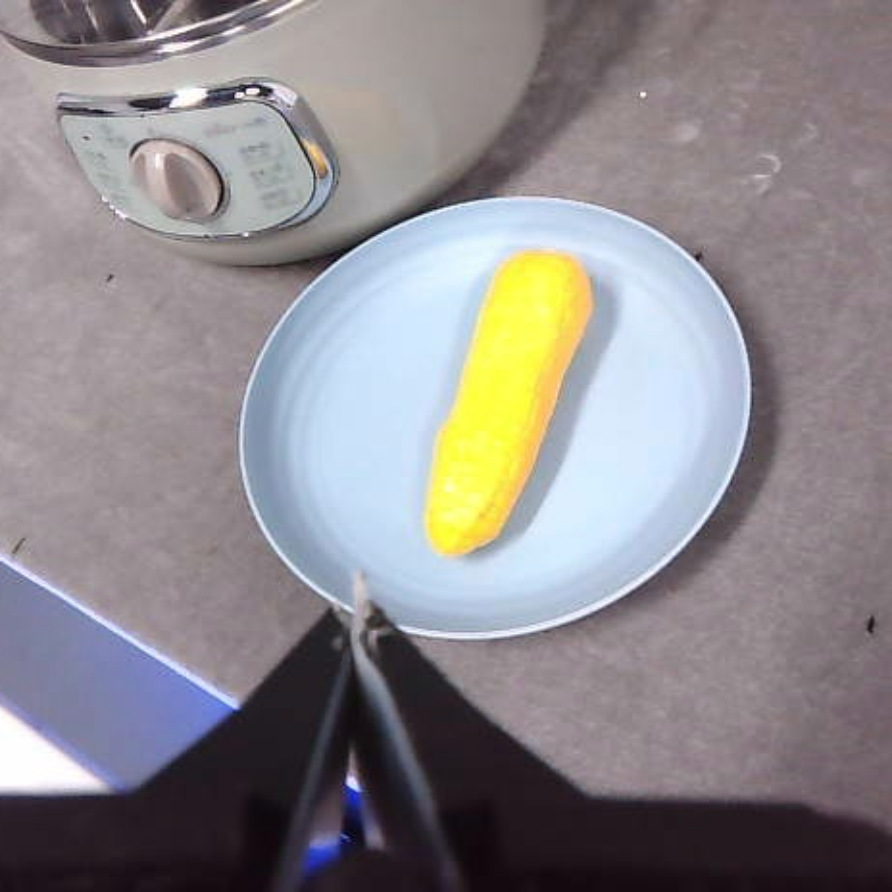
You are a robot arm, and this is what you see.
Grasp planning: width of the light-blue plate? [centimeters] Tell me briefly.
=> Around 19.8 cm, I'd say.
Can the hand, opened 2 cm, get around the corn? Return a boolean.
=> False
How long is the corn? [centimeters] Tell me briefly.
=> I'd put the corn at 12.7 cm.
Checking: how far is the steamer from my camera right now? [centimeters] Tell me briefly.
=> Around 36.0 cm.
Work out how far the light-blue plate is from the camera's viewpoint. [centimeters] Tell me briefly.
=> 37.4 cm, roughly.
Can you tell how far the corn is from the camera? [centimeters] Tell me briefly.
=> Its depth is about 32.1 cm.
